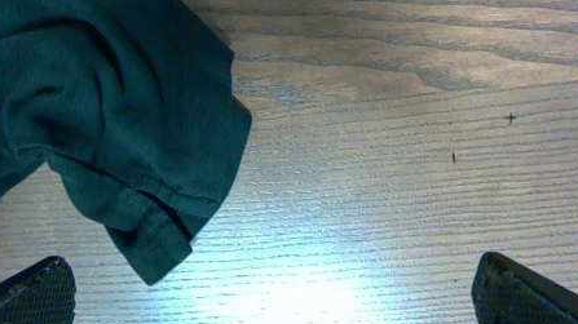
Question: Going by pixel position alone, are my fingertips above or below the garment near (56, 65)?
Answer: In the image, the fingertips are below the garment near (56, 65).

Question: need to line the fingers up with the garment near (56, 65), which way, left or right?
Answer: Looks like left.

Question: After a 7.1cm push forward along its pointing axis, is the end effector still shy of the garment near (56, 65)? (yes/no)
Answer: yes

